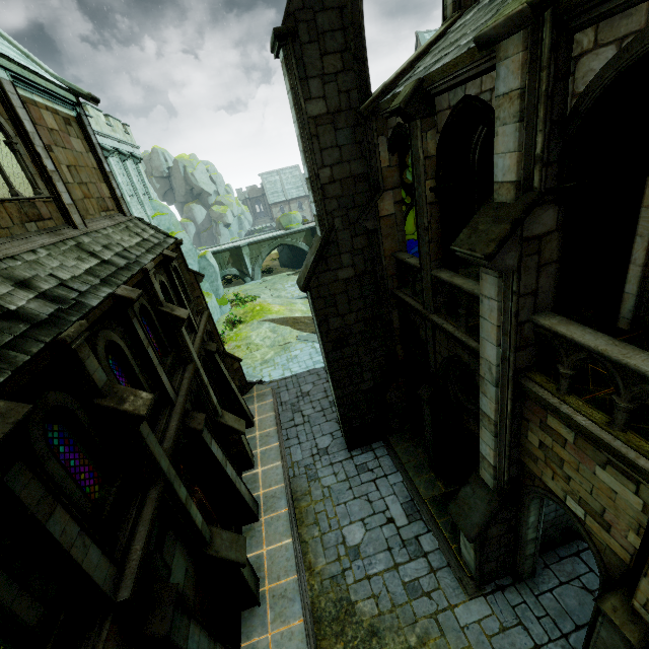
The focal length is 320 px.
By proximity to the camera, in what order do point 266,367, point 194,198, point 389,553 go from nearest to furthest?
point 389,553
point 266,367
point 194,198

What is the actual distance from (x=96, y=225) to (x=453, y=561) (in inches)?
586

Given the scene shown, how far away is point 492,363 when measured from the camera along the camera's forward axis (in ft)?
20.1

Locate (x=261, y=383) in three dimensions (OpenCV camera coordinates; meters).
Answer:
(-3.87, 3.62, 19.83)

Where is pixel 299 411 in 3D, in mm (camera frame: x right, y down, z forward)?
(-1294, 4517, 16906)

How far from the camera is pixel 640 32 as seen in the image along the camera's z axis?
335 centimetres

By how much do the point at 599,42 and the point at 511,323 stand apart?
3739 mm

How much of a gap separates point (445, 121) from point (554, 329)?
467 cm

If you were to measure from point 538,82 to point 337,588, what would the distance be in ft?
40.4

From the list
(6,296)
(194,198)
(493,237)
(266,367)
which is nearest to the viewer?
(493,237)

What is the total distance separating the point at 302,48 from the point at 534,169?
6.94 metres

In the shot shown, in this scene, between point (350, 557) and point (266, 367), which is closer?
point (350, 557)

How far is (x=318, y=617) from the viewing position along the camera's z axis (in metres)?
8.99

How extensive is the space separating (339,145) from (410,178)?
143ft

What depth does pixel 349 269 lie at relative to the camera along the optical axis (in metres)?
10.7

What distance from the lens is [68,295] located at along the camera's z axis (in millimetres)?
6434

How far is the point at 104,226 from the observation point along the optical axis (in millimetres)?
10609

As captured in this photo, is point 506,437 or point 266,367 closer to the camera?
point 506,437

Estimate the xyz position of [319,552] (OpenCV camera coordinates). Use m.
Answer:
(-0.15, 7.38, 10.52)

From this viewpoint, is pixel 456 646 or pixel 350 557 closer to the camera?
pixel 456 646

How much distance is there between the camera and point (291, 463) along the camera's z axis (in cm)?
1395

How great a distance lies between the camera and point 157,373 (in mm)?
8695

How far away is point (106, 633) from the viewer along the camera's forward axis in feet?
15.0
